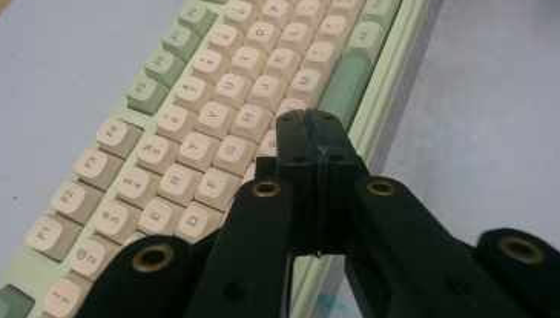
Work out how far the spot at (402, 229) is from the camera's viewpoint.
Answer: roughly 0.065 metres
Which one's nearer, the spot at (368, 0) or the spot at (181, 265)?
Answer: the spot at (181, 265)
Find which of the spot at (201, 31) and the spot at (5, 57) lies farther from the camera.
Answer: the spot at (5, 57)
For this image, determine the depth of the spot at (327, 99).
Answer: roughly 0.162 metres
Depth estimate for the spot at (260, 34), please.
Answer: roughly 0.187 metres
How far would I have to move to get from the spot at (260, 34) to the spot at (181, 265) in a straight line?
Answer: roughly 0.155 metres
